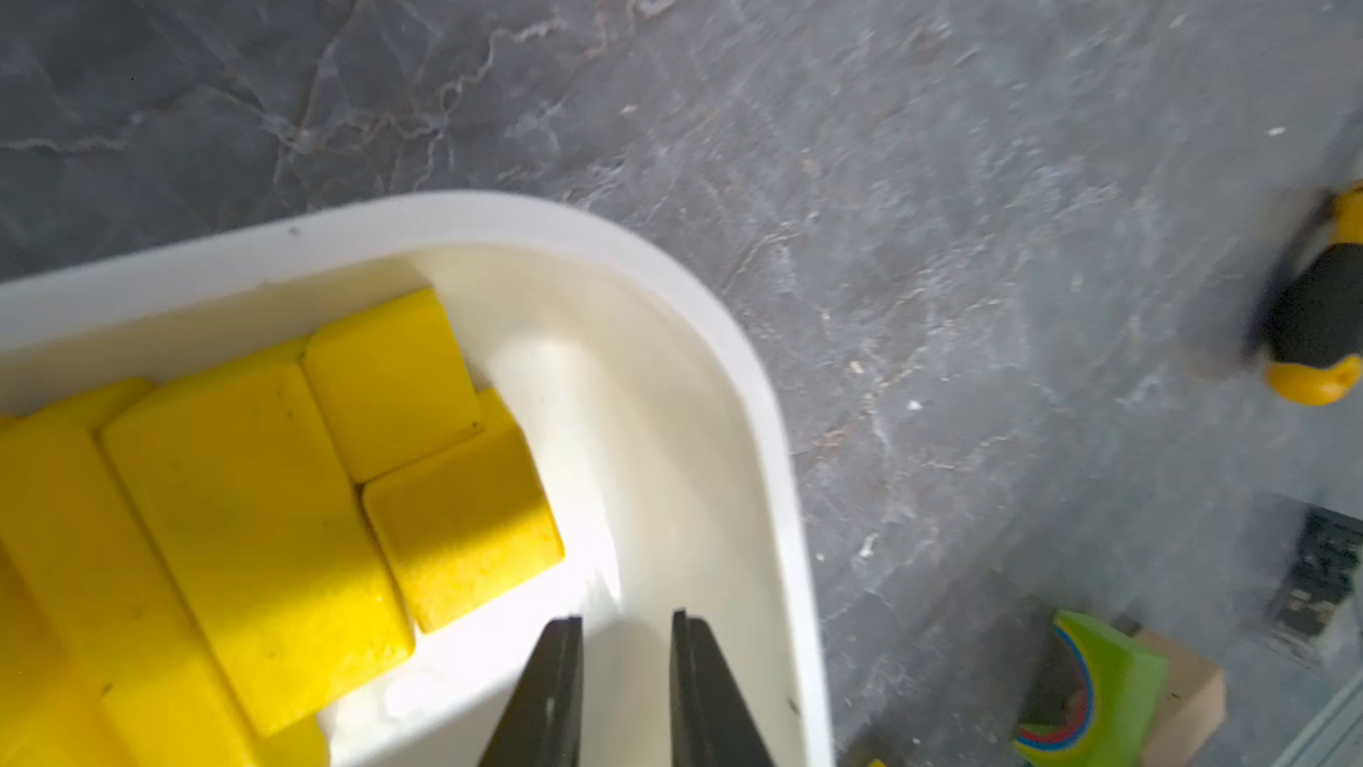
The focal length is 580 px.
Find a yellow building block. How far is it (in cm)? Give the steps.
Location: (249, 532)
Edges: (192, 376), (349, 691)
Apparent size = √((349 - 192)² + (691 - 376)²) = 352 px
Actual size ≈ 5.9 cm
Depth = focal length · actual size / apparent size = 580 · 5.9 / 352 = 9.7 cm
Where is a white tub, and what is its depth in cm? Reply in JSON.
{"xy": [736, 377], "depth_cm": 8.8}
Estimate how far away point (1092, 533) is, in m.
0.243
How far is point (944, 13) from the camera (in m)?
0.173
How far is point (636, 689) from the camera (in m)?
0.156
